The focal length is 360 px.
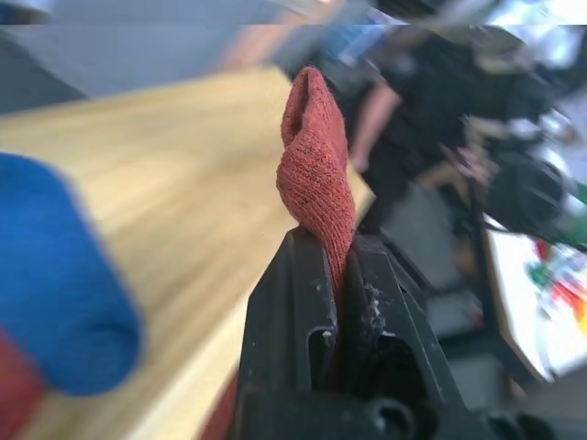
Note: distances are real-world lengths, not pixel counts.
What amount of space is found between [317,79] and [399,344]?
0.083m

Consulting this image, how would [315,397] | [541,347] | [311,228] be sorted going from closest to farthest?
[315,397], [311,228], [541,347]

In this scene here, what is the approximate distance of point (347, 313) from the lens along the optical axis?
7.3 centimetres

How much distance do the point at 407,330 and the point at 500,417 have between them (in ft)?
0.073

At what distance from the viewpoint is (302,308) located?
0.204 feet

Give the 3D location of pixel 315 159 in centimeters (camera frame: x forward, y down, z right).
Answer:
(8.3, -1.4, 0.5)

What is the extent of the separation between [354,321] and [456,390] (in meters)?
0.021

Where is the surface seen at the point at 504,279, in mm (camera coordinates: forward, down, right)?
(842, 134, 496)

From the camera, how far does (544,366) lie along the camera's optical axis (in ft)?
2.466

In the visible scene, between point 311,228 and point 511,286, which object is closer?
point 311,228

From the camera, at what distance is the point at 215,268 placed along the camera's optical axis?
34.8cm

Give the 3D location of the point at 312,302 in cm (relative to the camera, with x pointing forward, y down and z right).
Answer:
(6.3, 1.4, 0.3)

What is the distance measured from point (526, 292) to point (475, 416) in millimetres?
969

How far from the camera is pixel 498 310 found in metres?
0.791

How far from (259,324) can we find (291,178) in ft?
0.114

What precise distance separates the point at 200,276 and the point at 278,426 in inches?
11.67

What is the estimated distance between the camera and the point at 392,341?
6.2 centimetres

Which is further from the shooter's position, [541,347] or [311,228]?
[541,347]

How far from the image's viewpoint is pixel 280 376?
66mm

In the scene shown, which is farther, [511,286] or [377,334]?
[511,286]

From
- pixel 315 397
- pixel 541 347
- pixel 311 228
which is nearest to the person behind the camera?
pixel 315 397

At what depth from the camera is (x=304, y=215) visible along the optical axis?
3.24 inches

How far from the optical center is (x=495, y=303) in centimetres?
80.2
